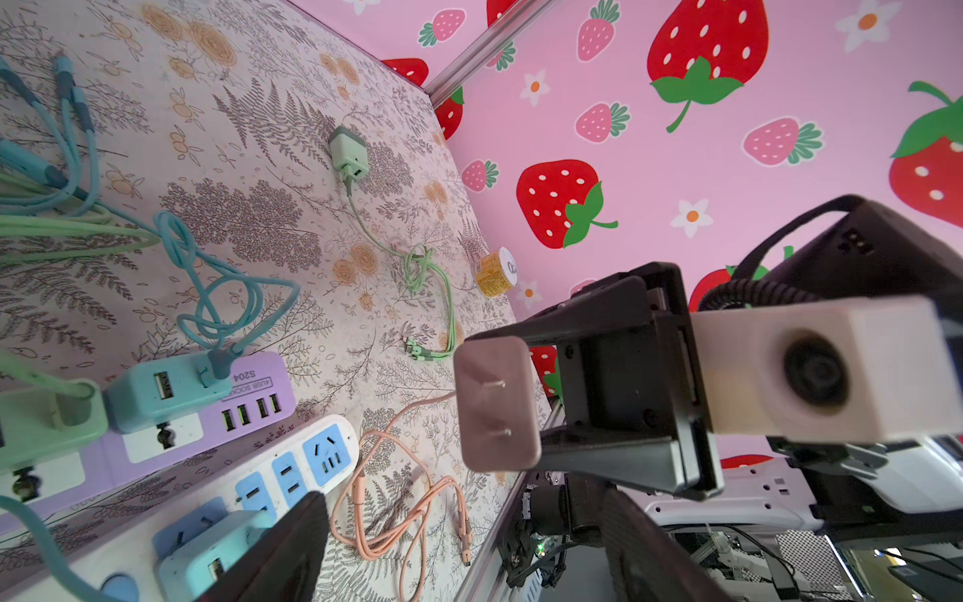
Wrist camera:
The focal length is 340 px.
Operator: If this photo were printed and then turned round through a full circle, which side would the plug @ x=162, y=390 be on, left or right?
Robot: Left.
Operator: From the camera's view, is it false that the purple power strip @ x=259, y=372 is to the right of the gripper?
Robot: Yes.
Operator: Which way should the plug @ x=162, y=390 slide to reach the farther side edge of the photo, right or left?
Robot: Right.
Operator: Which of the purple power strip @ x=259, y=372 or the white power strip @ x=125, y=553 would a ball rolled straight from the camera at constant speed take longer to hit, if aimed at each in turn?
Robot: The purple power strip.
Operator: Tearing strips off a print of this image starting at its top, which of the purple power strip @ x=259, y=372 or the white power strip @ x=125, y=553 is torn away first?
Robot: The purple power strip.
